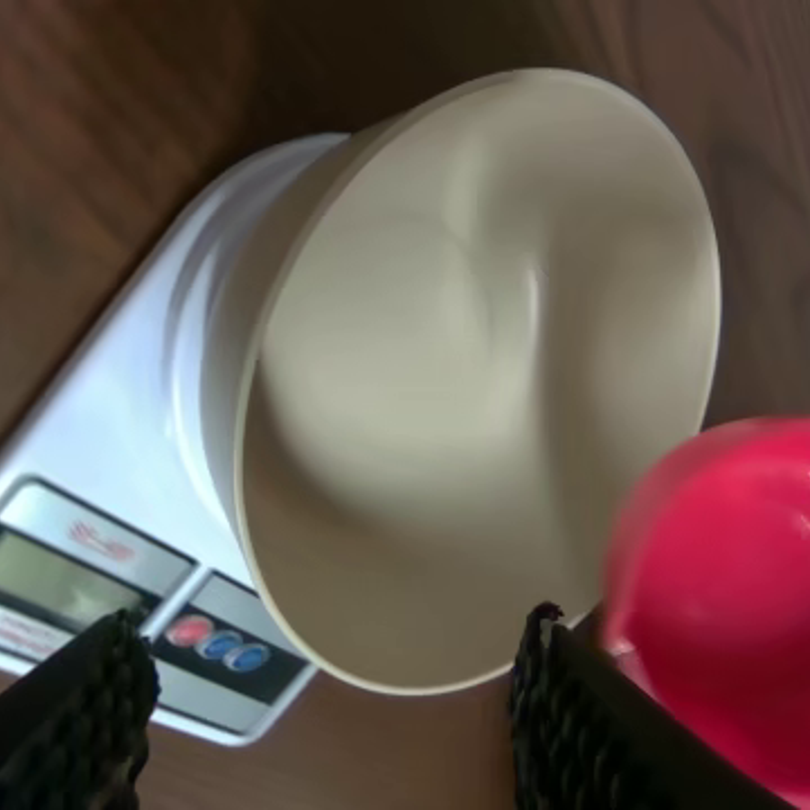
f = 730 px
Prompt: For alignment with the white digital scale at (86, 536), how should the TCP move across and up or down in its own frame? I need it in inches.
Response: left by 3.1 inches, down by 2.5 inches

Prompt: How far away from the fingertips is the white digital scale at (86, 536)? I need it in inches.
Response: 6.1 inches

